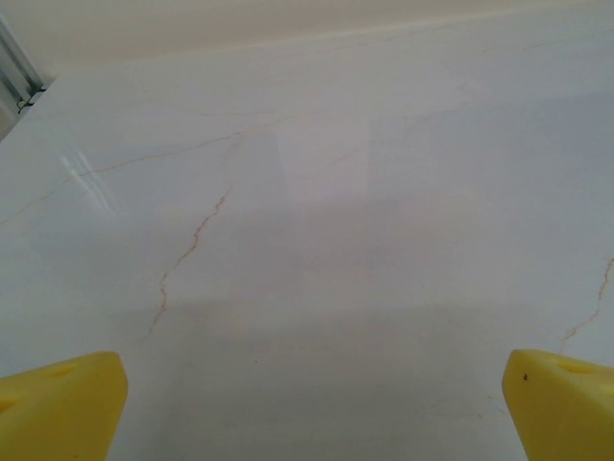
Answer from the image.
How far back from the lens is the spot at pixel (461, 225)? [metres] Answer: About 0.201 m
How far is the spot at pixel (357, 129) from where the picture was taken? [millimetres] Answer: About 269 mm
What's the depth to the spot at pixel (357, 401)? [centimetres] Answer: About 15.0 cm
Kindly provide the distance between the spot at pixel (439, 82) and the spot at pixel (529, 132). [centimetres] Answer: About 8.5 cm
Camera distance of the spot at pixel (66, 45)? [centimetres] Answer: About 40.2 cm
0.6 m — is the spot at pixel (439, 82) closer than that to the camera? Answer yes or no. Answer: Yes
